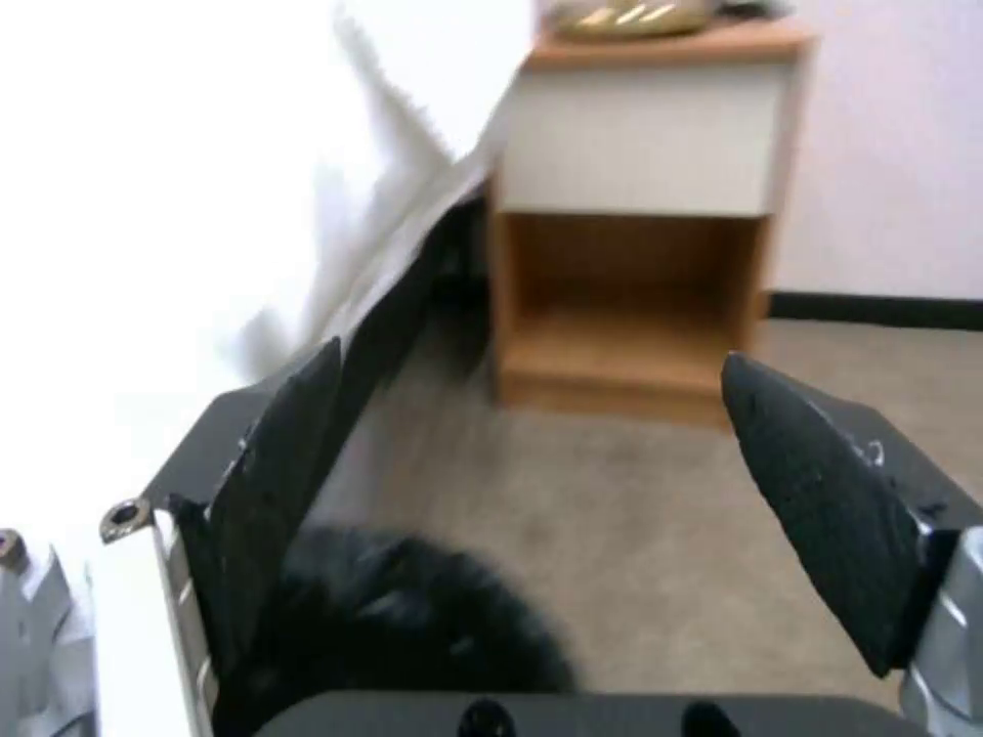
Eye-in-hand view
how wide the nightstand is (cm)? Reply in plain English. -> The nightstand is roughly 39.2 centimeters across.
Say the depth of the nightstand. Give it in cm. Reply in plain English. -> The image puts the nightstand at a depth of 68.6 centimeters.
